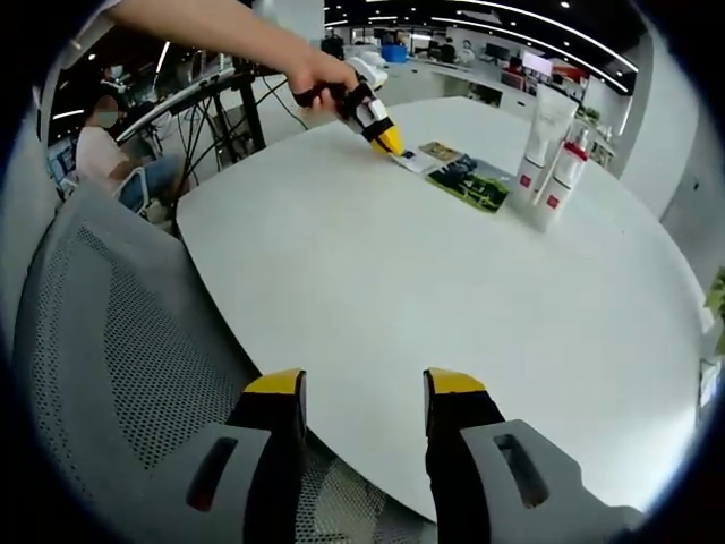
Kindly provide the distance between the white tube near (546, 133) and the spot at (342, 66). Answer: Around 28.7 centimeters.
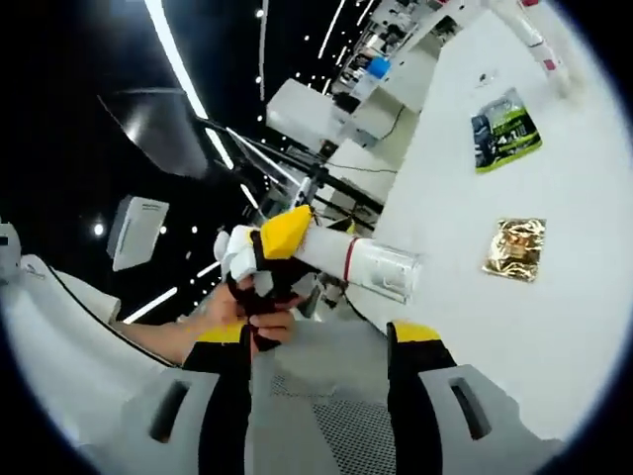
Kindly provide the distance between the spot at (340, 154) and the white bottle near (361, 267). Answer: Around 195.1 centimeters.
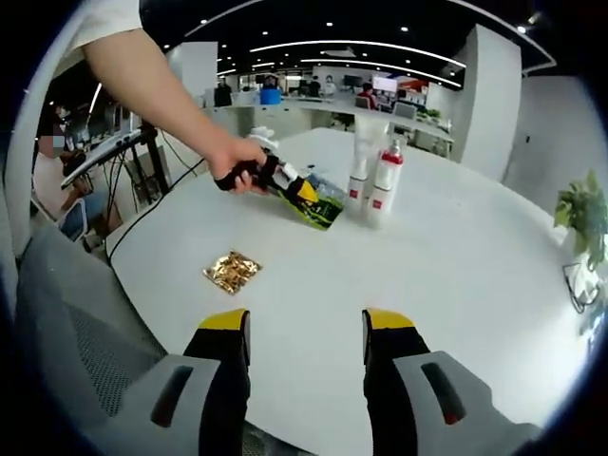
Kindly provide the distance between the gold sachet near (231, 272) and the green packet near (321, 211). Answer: Around 19.6 centimeters.
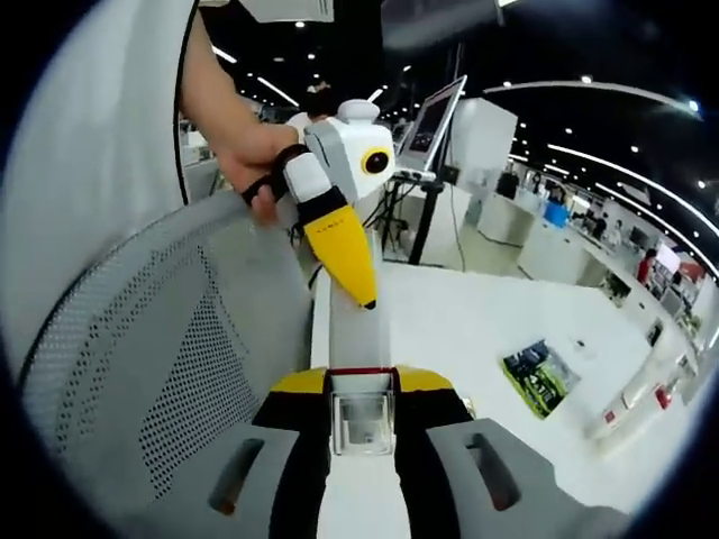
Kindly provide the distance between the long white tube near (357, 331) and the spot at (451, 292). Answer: Around 36.2 centimeters.
